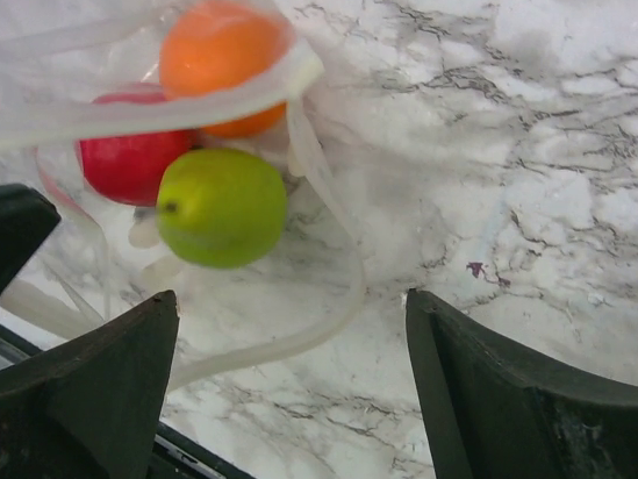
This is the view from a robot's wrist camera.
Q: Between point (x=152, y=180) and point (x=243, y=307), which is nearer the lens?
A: point (x=152, y=180)
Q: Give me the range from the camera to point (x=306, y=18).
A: 282 mm
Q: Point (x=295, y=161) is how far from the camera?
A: 297 mm
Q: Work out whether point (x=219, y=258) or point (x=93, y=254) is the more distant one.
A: point (x=93, y=254)
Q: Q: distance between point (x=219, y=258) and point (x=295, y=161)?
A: 93 mm
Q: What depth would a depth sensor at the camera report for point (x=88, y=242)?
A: 377 mm
